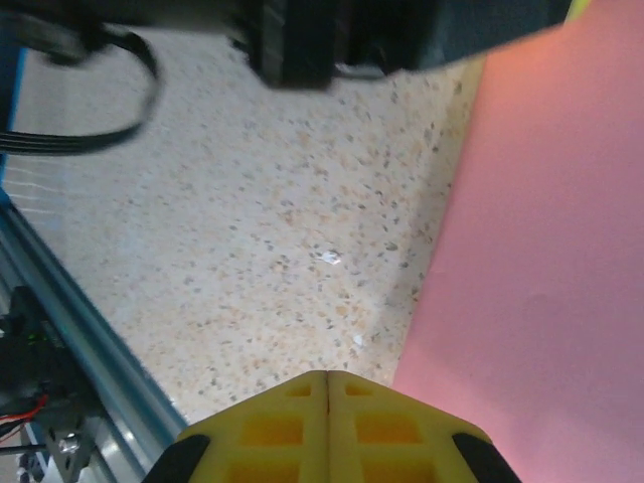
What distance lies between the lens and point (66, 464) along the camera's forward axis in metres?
0.29

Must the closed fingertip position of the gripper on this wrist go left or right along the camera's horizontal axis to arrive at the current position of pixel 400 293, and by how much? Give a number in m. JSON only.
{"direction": "right", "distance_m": 0.026}

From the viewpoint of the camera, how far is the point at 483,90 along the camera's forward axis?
0.419 ft

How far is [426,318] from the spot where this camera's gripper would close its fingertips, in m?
0.06

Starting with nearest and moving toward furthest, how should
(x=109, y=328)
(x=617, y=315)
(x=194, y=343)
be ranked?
(x=617, y=315) < (x=194, y=343) < (x=109, y=328)

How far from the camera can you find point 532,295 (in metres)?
0.12

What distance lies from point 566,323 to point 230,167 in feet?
0.54

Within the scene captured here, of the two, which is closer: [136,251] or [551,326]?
[551,326]

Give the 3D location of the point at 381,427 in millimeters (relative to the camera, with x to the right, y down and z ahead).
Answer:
(11, 34, 73)

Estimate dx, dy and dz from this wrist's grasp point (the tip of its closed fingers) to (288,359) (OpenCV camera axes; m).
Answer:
(-0.017, 0.016, 0.080)

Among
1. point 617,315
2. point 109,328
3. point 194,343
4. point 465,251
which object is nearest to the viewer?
point 617,315

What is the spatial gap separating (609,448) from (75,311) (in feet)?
1.17

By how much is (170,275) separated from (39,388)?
0.18m

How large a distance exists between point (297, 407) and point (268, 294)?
0.11 metres

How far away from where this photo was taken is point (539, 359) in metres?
0.11

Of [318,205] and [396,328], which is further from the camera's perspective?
[318,205]

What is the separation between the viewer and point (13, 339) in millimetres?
323

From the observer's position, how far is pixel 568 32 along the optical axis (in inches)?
4.48

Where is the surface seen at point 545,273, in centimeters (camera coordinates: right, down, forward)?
(6.5, 0.8, 11.4)

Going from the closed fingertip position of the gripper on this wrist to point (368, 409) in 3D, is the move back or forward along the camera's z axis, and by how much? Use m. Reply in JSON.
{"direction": "back", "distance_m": 0.021}

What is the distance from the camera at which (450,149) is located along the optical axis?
13.4 centimetres

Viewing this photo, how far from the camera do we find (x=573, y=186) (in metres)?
0.11

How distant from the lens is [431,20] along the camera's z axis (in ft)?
0.26

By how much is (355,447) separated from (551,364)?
0.08 meters

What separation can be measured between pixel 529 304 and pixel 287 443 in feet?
0.27

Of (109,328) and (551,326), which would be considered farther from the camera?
(109,328)

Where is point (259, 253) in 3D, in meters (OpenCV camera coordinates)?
(-0.031, 0.004, 0.189)
